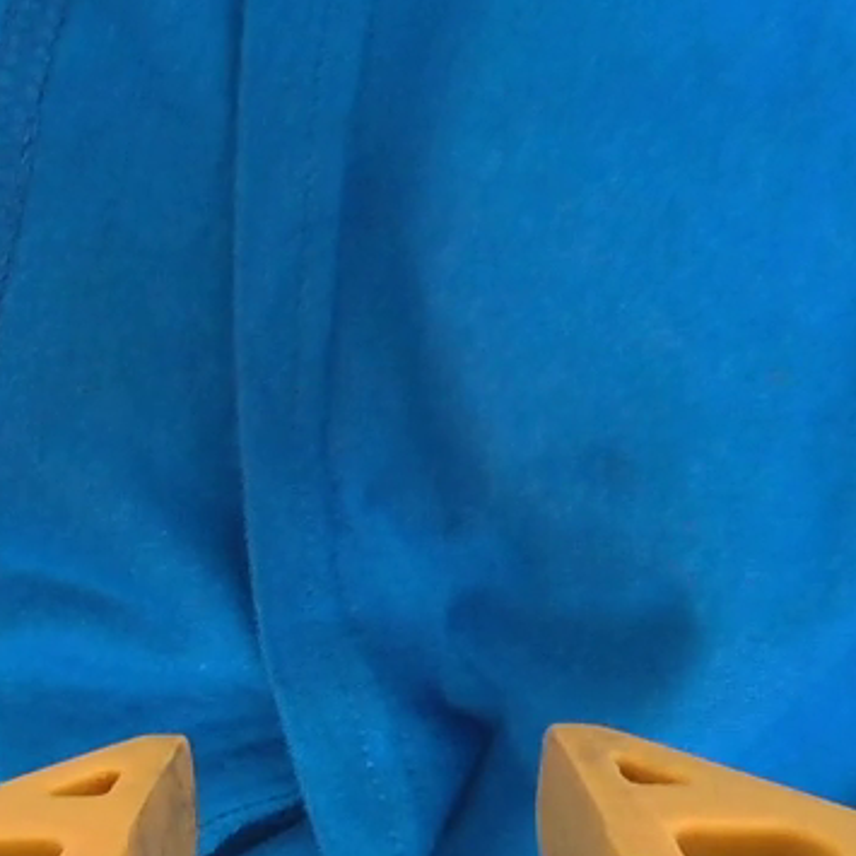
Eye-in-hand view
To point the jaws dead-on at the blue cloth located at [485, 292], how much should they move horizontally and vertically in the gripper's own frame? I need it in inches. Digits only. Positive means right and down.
[0.7, -1.2]
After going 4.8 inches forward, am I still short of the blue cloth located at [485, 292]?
No
